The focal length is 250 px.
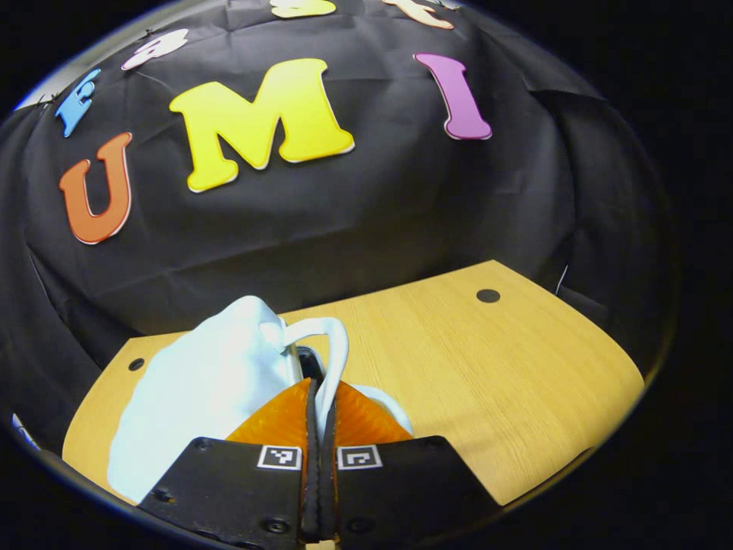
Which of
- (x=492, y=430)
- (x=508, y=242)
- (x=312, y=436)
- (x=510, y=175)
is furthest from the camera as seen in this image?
(x=508, y=242)

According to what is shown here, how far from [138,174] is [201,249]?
10.38 inches

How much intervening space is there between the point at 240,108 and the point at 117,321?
711mm

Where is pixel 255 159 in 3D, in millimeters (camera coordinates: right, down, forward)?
(-195, -247, 371)

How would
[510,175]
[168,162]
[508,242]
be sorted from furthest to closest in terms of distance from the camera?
[508,242] > [510,175] > [168,162]

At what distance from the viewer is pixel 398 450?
0.210 ft

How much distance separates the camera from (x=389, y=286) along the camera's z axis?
1.838 ft

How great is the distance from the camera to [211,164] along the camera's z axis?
0.350m

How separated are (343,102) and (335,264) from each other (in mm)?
383

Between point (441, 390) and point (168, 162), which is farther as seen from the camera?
point (168, 162)

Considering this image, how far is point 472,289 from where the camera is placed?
498mm

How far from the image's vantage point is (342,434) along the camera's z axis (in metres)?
0.081

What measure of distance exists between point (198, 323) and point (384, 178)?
1.847ft

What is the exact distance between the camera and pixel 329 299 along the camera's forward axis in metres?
0.534

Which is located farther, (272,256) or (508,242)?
(508,242)

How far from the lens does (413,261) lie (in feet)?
1.794

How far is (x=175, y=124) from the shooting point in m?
0.289

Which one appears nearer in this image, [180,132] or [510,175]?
[180,132]

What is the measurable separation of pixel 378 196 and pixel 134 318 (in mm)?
705

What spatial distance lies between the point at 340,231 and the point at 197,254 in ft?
1.000

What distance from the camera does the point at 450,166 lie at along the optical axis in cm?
46.7

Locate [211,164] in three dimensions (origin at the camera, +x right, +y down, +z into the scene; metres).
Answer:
(-0.282, -0.245, 0.351)

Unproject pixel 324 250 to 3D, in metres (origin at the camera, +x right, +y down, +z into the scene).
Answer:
(-0.084, -0.055, 0.480)
